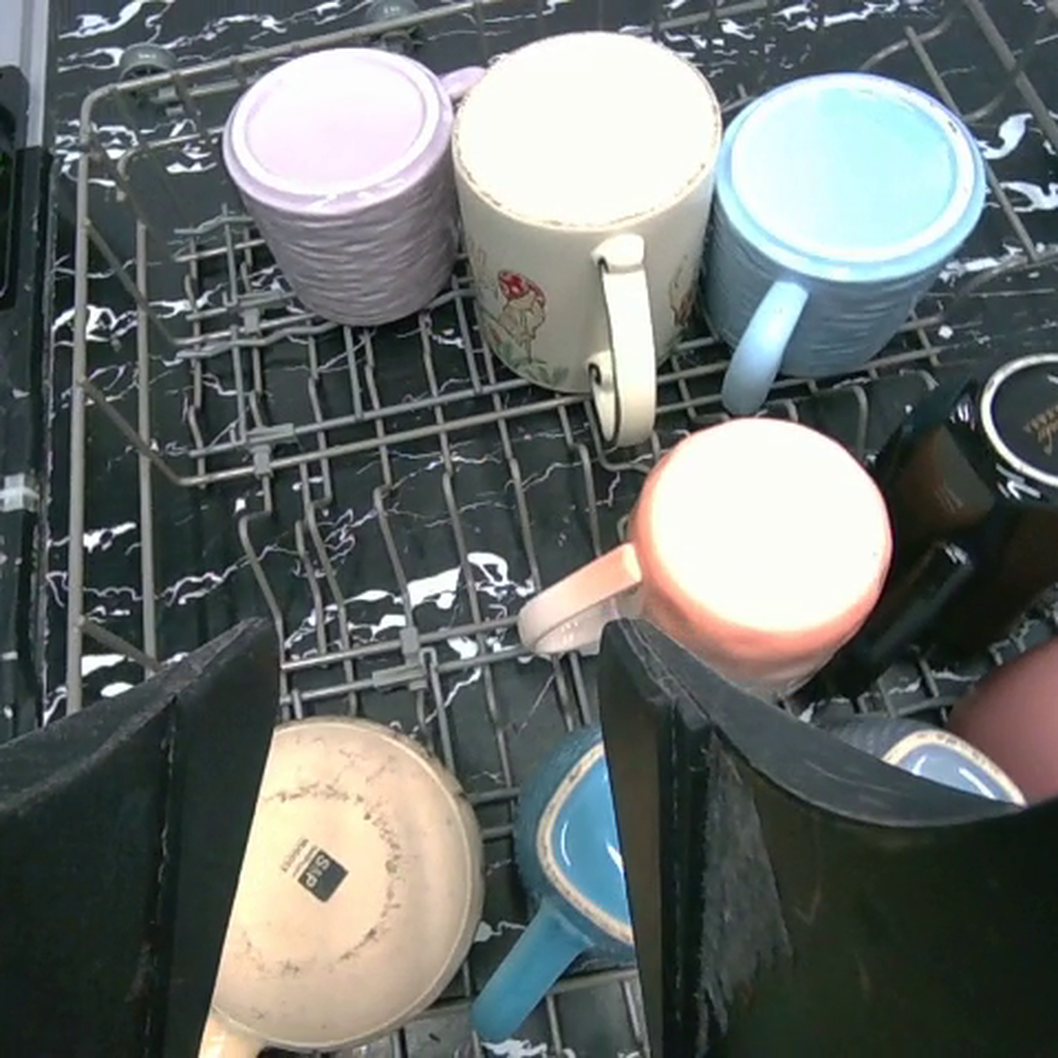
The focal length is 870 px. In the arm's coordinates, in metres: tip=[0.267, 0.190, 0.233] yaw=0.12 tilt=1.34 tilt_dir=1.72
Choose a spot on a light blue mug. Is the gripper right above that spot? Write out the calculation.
Light blue mug: at (565, 827)
Spot straight below the gripper: (514, 820)
Offset right in the image ≈ 0.020 m
Offset up in the image ≈ -0.018 m
Image right, in the arm's axes = (cos(yaw), sin(yaw)) = (cos(0.12), sin(0.12)) = (0.993, 0.120)
Image up, in the arm's axes = (-sin(yaw), cos(yaw)) = (-0.120, 0.993)
Move = offset right * image right + offset up * image up = 0.020 * (0.993, 0.120) + (-0.018) * (-0.120, 0.993) = (0.022, -0.015) m
Target = tip + move = (0.267, 0.190) + (0.022, -0.015) = (0.289, 0.175) m
Distance to move = sqrt(0.022^2 + (-0.015)^2) = 0.027 m
Lined up (within 0.02 m)? 0.027 >= 0.02, so no
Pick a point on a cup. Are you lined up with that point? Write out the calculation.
Cup: at (589, 131)
Spot straight below the gripper: (514, 820)
Offset right in the image ≈ 0.040 m
Offset up in the image ≈ 0.226 m
Image right, in the arm's axes = (cos(yaw), sin(yaw)) = (cos(0.12), sin(0.12)) = (0.993, 0.120)
Image up, in the arm's axes = (-sin(yaw), cos(yaw)) = (-0.120, 0.993)
Move = offset right * image right + offset up * image up = 0.040 * (0.993, 0.120) + 0.226 * (-0.120, 0.993) = (0.013, 0.229) m
Target = tip + move = (0.267, 0.190) + (0.013, 0.229) = (0.280, 0.419) m
Distance to move = sqrt(0.013^2 + 0.229^2) = 0.229 m
Lined up (within 0.02 m)? 0.229 >= 0.02, so no
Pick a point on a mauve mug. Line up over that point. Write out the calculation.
Mauve mug: at (340, 137)
Spot straight below the gripper: (514, 820)
Offset right in the image ≈ -0.063 m
Offset up in the image ≈ 0.265 m
Image right, in the arm's axes = (cos(yaw), sin(yaw)) = (cos(0.12), sin(0.12)) = (0.993, 0.120)
Image up, in the arm's axes = (-sin(yaw), cos(yaw)) = (-0.120, 0.993)
Move = offset right * image right + offset up * image up = -0.063 * (0.993, 0.120) + 0.265 * (-0.120, 0.993) = (-0.094, 0.256) m
Target = tip + move = (0.267, 0.190) + (-0.094, 0.256) = (0.173, 0.446) m
Distance to move = sqrt((-0.094)^2 + 0.256^2) = 0.273 m
Lined up before moving (within 0.02 m)? 0.273 >= 0.02, so no
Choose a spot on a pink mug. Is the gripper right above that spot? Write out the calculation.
Pink mug: at (757, 556)
Spot straight below the gripper: (514, 820)
Offset right in the image ≈ 0.083 m
Offset up in the image ≈ 0.063 m
Image right, in the arm's axes = (cos(yaw), sin(yaw)) = (cos(0.12), sin(0.12)) = (0.993, 0.120)
Image up, in the arm's axes = (-sin(yaw), cos(yaw)) = (-0.120, 0.993)
Move = offset right * image right + offset up * image up = 0.083 * (0.993, 0.120) + 0.063 * (-0.120, 0.993) = (0.075, 0.073) m
Target = tip + move = (0.267, 0.190) + (0.075, 0.073) = (0.342, 0.263) m
Distance to move = sqrt(0.075^2 + 0.073^2) = 0.105 m
Lined up (within 0.02 m)? 0.105 >= 0.02, so no
